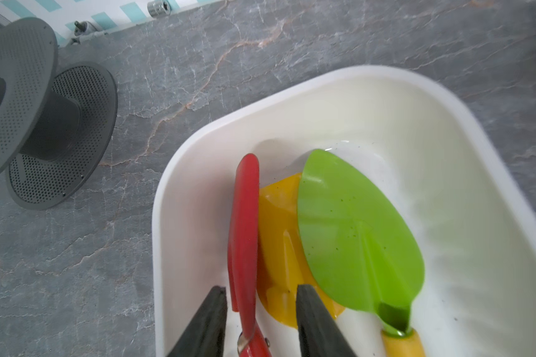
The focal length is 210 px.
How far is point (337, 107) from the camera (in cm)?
12.6
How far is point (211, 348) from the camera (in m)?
0.073
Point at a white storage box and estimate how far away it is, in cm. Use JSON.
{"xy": [157, 245], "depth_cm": 11.2}
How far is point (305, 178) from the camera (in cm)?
14.6
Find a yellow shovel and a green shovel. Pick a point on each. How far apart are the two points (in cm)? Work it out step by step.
Yellow shovel: at (279, 233), depth ~ 14.0 cm
Green shovel: at (353, 233), depth ~ 12.0 cm
Difference across the image ~ 4.0 cm
Depth difference = 14.0 - 12.0 = 2.0 cm
Straight-line distance = sqrt(difference across the image**2 + depth difference**2) = sqrt(4.0**2 + 2.0**2) = 4.5 cm
